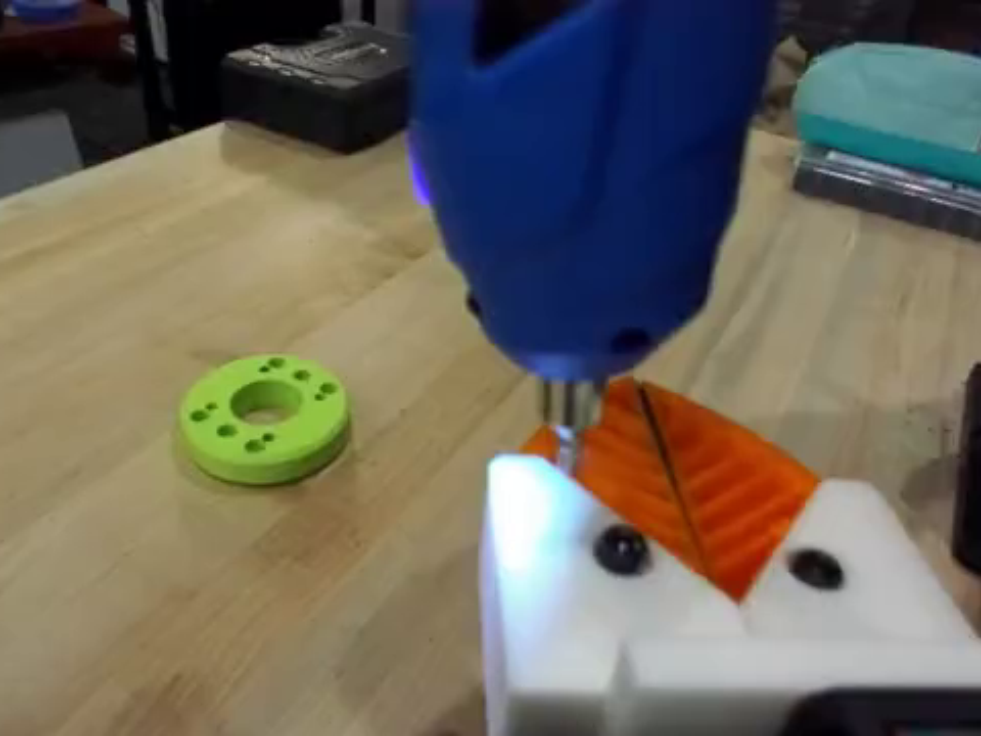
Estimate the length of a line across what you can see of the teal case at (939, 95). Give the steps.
True size ~ 11.9 cm
Edges: (924, 170), (948, 51)
Apparent size = sqrt((948 - 924)**2 + (170 - 51)**2) = 121 px
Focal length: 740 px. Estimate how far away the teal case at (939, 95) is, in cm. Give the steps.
Depth = focal length * true size / apparent size = 740 * 11.9 / 121 = 72.8 cm
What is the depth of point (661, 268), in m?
0.09
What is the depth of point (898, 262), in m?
0.64
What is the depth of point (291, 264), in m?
0.56
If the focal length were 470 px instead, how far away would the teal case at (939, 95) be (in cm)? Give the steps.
Depth = focal length * true size / apparent size = 470 * 11.9 / 121 = 46.2 cm
